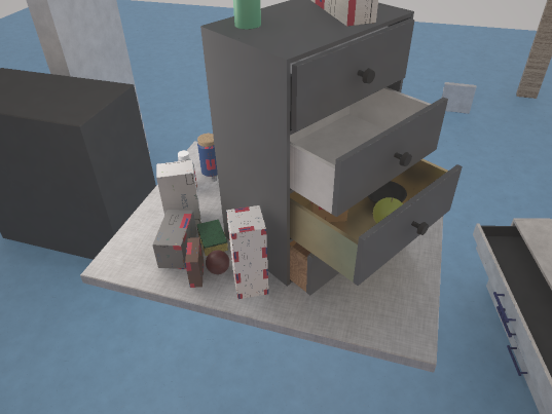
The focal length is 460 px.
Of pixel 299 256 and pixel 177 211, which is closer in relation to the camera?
pixel 299 256

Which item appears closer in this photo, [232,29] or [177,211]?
[232,29]

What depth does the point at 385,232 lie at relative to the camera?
2.778ft

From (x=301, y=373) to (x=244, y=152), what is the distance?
1.198 meters

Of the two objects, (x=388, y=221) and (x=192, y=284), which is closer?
(x=388, y=221)

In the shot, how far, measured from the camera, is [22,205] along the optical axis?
2239mm

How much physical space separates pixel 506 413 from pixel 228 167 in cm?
144.1

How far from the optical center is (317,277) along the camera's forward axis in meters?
1.006

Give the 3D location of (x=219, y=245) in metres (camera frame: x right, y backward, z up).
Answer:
(-0.138, -1.130, -0.093)

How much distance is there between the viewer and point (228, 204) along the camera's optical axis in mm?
1095

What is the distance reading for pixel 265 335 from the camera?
198.0 centimetres

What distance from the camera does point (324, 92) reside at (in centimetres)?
80.5

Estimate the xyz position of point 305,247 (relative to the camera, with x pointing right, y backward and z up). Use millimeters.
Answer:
(61, -951, -82)

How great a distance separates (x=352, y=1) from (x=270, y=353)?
147.2 cm

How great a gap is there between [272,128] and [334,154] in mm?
203

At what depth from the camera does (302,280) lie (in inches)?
40.26

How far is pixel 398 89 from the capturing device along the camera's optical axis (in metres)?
1.001

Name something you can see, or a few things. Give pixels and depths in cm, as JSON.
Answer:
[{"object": "box", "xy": [174, 238], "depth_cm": 107.4}, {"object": "cylinder", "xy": [247, 2], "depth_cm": 80.7}]
